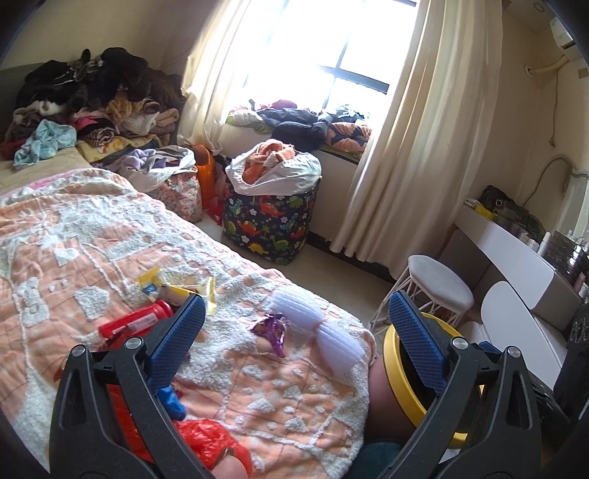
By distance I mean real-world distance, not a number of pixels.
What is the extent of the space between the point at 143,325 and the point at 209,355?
7.8 cm

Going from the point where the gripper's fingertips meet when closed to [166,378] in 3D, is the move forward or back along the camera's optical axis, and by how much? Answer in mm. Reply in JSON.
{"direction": "back", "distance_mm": 69}

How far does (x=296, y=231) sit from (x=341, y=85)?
1.578 meters

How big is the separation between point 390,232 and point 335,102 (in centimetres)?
138.2

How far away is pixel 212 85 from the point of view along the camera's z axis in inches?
49.76

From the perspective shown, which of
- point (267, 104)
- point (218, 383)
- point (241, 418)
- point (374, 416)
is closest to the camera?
point (241, 418)

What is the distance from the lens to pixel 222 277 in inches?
12.95

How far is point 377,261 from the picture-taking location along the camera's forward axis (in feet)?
4.552

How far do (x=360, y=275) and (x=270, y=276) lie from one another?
117.9 cm

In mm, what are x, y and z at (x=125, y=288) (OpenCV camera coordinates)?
(-216, 69, 226)

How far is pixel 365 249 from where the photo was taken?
133.6 cm

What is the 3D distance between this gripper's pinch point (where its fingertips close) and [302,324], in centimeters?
17.2

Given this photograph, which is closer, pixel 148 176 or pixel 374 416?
pixel 374 416

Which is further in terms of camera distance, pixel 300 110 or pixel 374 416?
pixel 300 110

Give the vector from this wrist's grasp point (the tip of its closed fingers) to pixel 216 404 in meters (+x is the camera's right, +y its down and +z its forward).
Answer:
(-0.076, 0.132, 0.037)

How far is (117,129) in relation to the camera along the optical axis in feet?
3.393

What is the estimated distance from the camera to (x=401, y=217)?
4.068ft

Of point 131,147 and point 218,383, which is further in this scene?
point 131,147

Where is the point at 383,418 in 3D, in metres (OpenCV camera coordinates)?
(0.116, 0.236, 0.204)

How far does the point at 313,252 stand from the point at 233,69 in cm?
141.8

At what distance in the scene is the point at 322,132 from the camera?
4.241 ft

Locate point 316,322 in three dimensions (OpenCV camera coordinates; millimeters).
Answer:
(29, 112, 274)

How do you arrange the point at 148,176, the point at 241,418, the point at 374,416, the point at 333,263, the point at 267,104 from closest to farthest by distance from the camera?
1. the point at 241,418
2. the point at 374,416
3. the point at 148,176
4. the point at 333,263
5. the point at 267,104

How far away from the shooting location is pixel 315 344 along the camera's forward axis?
26.9cm

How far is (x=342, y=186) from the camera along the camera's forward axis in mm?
1353

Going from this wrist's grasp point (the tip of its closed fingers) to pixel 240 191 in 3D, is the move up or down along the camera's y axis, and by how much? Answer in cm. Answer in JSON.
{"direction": "up", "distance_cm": 24.1}

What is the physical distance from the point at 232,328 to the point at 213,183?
56.96 inches
